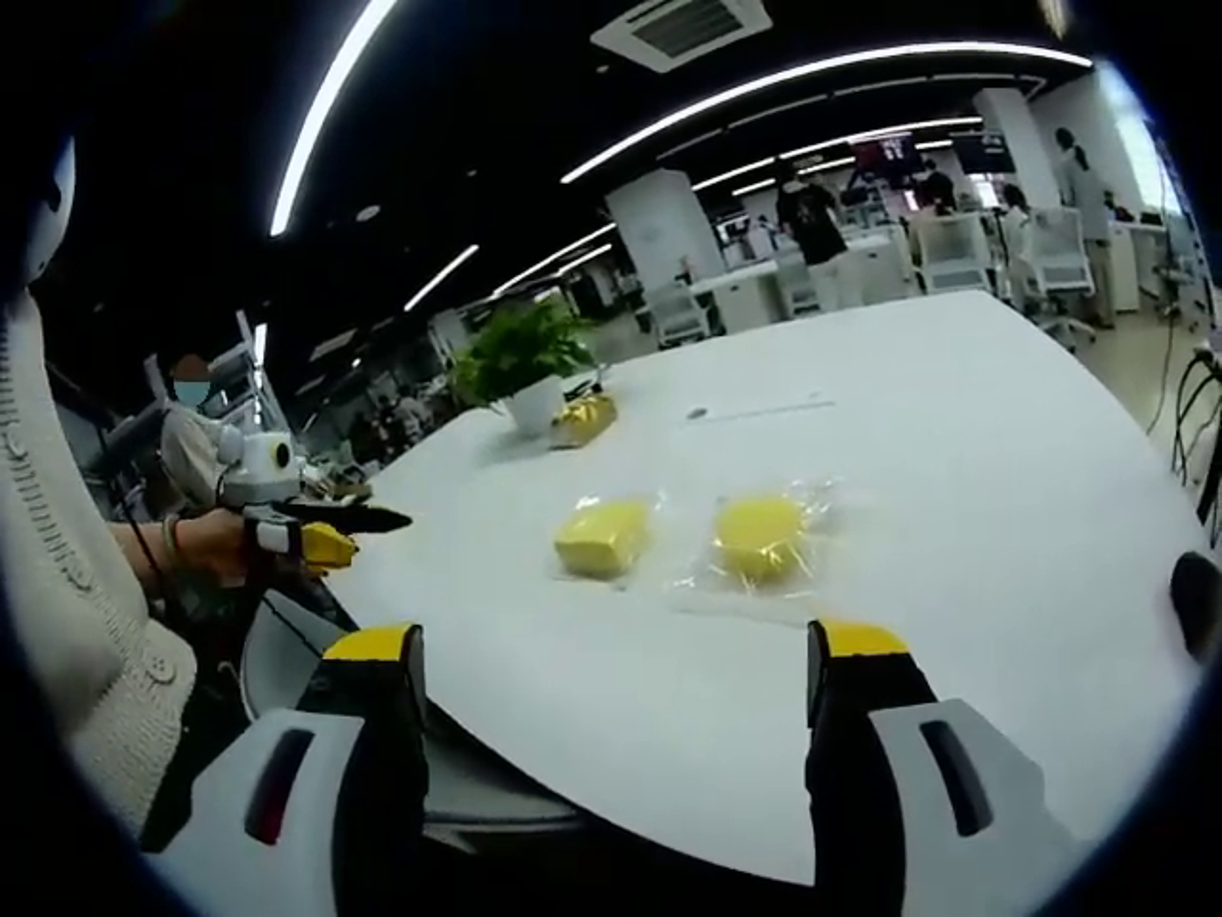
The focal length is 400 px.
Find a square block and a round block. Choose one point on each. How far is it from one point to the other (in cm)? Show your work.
Square block: at (604, 535), depth ≈ 40.9 cm
Round block: at (760, 533), depth ≈ 31.9 cm
Difference in the image plane ≈ 13.5 cm
Depth difference = 40.9 - 31.9 = 9.0 cm
Distance = √(difference in the image plane² + depth difference²) = √(13.5² + 9.0²) = 16.2 cm
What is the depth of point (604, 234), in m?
5.370
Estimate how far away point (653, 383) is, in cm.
103.7
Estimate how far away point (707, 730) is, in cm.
21.4
